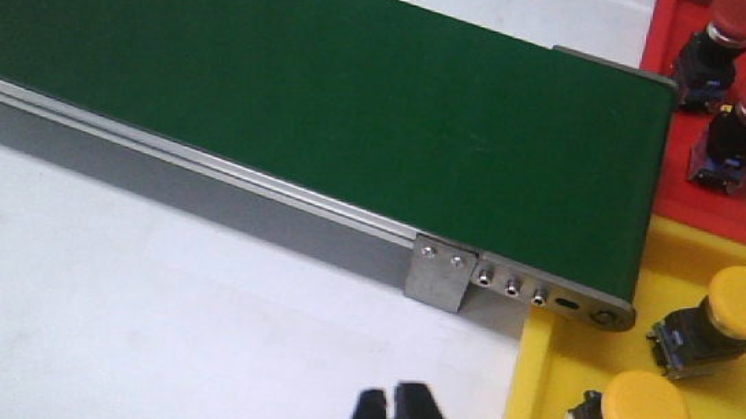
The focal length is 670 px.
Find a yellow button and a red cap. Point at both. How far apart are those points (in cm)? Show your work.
Yellow button: at (645, 414), depth: about 29.3 cm
Red cap: at (739, 17), depth: about 42.0 cm
Difference in the image plane: about 24.0 cm
Depth difference = 42.0 - 29.3 = 12.7 cm
Straight-line distance = sqrt(difference in the image plane^2 + depth difference^2) = sqrt(24.0^2 + 12.7^2) = 27.2 cm
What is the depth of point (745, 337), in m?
0.319
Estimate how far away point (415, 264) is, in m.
0.358
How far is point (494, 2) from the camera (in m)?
0.526
